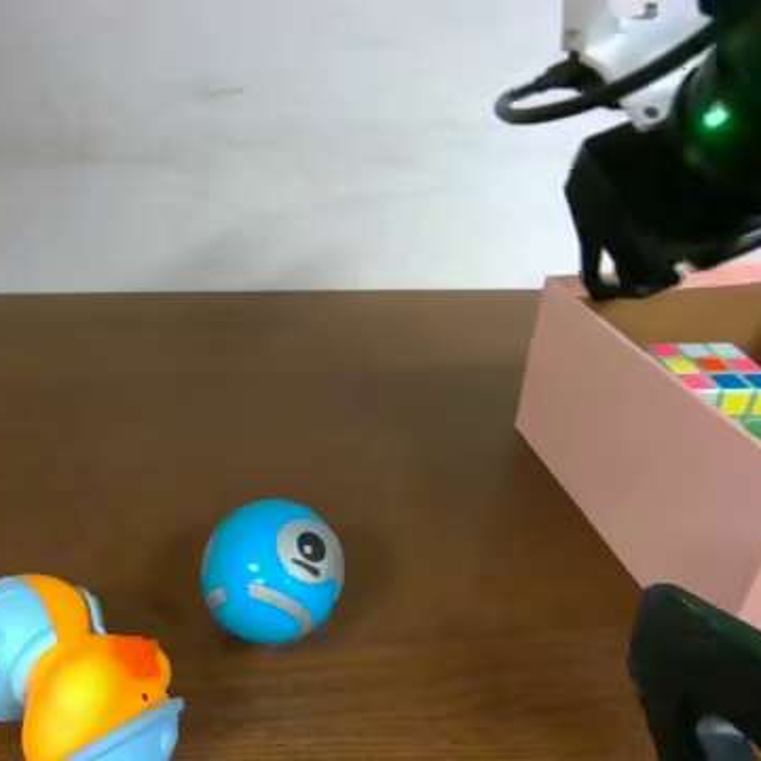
proximity winner the blue ball at [275, 571] vs the multicoloured cube at [724, 381]: The blue ball.
the blue ball at [275, 571] real width: 2 in.
